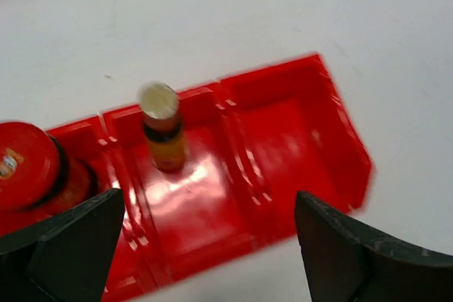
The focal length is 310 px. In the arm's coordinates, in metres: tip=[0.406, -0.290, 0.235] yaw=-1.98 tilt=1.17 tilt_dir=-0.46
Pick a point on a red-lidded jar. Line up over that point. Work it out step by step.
Red-lidded jar: at (23, 169)
Where the gripper would land: (191, 226)
Gap right in the picture ≈ -0.127 m
Gap up in the picture ≈ 0.029 m
Picture right, in the arm's axes = (cos(yaw), sin(yaw)) = (cos(-1.98), sin(-1.98)) = (-0.398, -0.917)
Picture up, in the arm's axes = (-sin(yaw), cos(yaw)) = (0.917, -0.398)
Move = gap right * picture right + gap up * picture up = -0.127 * (-0.398, -0.917) + 0.029 * (0.917, -0.398) = (0.077, 0.105) m
Goal = tip + move = (0.406, -0.290) + (0.077, 0.105) = (0.483, -0.185) m
Length of the move = sqrt(0.077^2 + 0.105^2) = 0.130 m
Lined up before moving (within 0.02 m)? 0.130 >= 0.02, so no
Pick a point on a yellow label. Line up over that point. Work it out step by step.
Yellow label: at (170, 153)
Where the gripper would land: (191, 226)
Gap right in the picture ≈ -0.025 m
Gap up in the picture ≈ 0.063 m
Picture right, in the arm's axes = (cos(yaw), sin(yaw)) = (cos(-1.98), sin(-1.98)) = (-0.398, -0.917)
Picture up, in the arm's axes = (-sin(yaw), cos(yaw)) = (0.917, -0.398)
Move = gap right * picture right + gap up * picture up = -0.025 * (-0.398, -0.917) + 0.063 * (0.917, -0.398) = (0.068, -0.002) m
Goal = tip + move = (0.406, -0.290) + (0.068, -0.002) = (0.474, -0.292) m
Length of the move = sqrt(0.068^2 + (-0.002)^2) = 0.068 m
Lined up before moving (within 0.02 m)? 0.068 >= 0.02, so no
